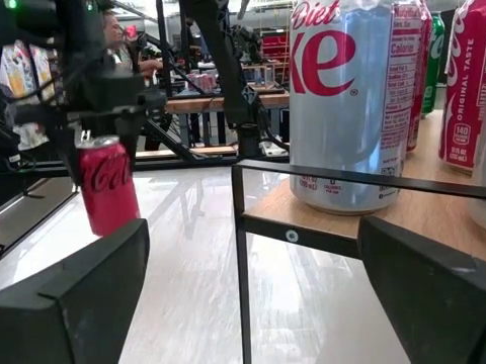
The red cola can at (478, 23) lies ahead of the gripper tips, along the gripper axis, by 133mm.
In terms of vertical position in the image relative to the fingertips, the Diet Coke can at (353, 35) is further up.
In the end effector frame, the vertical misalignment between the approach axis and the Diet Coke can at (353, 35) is 67mm up.
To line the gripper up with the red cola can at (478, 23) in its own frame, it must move 79mm up.
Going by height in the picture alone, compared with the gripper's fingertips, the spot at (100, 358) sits lower.
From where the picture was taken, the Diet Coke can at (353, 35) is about 149mm away.
